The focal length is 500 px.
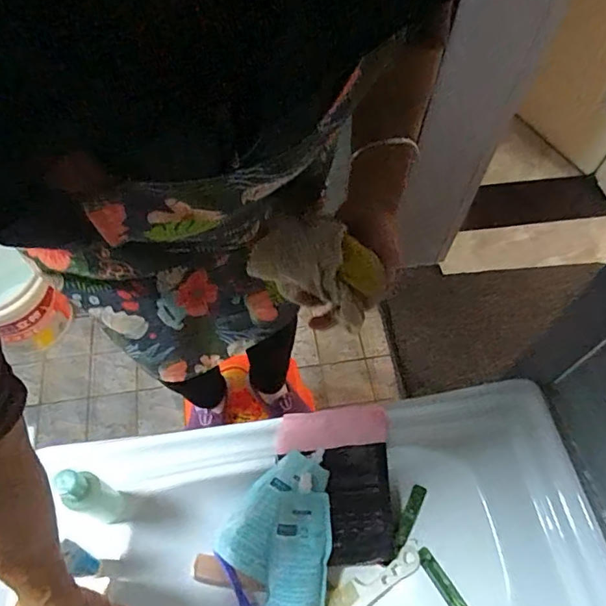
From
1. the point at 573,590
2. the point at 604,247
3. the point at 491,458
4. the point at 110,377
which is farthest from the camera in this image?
the point at 604,247

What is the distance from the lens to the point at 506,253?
1.784 metres

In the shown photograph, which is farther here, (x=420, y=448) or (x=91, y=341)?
(x=91, y=341)

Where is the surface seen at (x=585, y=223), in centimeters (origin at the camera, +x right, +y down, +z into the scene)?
(103.1, -29.2, 180.8)

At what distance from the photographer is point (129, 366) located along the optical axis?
157.2 centimetres

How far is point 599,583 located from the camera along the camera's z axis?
664mm

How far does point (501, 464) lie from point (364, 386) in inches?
31.56

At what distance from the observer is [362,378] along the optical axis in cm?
157.1

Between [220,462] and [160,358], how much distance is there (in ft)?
0.656

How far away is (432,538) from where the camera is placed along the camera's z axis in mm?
771

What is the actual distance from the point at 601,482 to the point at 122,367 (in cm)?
131.5

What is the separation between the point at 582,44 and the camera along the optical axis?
0.540 m

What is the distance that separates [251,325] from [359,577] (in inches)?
17.06

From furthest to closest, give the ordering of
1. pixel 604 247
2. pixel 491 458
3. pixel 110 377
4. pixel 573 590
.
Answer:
pixel 604 247 → pixel 110 377 → pixel 491 458 → pixel 573 590

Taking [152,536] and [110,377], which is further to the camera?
[110,377]

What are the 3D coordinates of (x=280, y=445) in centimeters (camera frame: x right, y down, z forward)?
(-3.4, 21.7, 75.6)

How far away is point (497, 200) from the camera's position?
5.210 feet

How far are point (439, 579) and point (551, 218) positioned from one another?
131.4 cm

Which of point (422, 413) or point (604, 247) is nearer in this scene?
point (422, 413)

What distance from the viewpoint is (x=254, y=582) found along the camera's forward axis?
0.753 m

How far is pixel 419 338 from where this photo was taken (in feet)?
5.301

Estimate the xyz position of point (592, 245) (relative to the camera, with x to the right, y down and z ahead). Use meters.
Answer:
(1.038, -0.208, 1.779)

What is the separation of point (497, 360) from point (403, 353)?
28.3 cm
